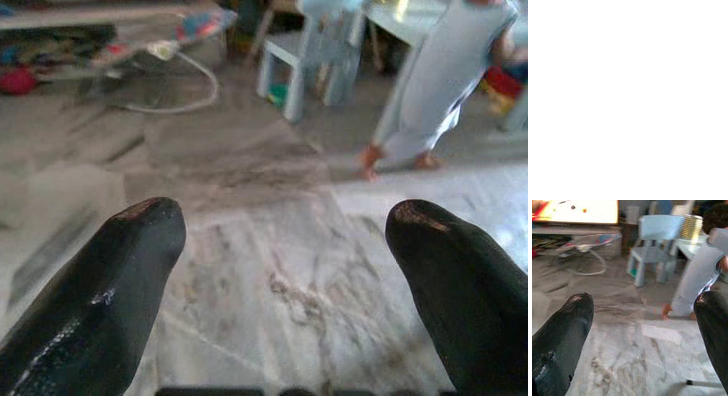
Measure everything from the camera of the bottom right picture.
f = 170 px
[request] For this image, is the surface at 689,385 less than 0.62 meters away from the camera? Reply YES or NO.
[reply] NO.
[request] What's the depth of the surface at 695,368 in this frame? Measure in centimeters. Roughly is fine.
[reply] 95 centimeters.
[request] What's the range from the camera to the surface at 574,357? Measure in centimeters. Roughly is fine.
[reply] 7 centimeters.
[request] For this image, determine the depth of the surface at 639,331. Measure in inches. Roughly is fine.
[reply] 44 inches.
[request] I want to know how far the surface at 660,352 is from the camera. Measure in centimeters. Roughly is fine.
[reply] 101 centimeters.
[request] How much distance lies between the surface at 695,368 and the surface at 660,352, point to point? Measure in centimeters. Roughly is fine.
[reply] 21 centimeters.
